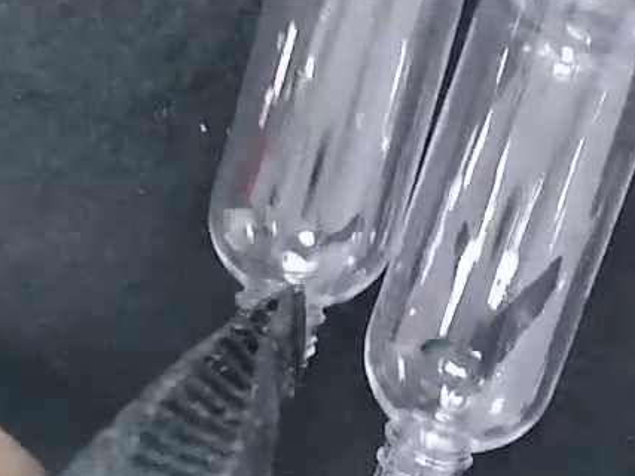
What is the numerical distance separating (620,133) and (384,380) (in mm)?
74

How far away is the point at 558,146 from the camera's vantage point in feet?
0.448

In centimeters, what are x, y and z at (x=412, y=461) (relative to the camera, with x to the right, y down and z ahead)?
(2.1, 4.8, 14.6)

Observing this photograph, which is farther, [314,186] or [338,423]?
[338,423]

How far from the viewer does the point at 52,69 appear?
0.595 feet

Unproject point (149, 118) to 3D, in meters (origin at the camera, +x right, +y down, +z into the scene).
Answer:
(-0.043, -0.031, 0.178)

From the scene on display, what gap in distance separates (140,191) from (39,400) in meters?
0.060

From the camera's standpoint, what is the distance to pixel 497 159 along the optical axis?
139 millimetres

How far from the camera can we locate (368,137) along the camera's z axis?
14.6cm

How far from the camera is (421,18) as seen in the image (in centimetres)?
14.7

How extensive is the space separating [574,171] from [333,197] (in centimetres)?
5.1

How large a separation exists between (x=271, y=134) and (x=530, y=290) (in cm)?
6.6

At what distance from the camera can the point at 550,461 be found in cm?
16.4

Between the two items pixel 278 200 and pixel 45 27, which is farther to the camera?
pixel 45 27

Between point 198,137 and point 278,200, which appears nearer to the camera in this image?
point 278,200

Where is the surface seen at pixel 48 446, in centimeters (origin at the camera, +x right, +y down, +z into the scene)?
(-6.9, 5.4, 18.2)

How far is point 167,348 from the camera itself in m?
0.178

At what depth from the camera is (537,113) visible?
0.137 m

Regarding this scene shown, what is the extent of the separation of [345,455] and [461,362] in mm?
49

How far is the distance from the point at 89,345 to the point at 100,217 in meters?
0.033

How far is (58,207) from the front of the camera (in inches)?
7.14
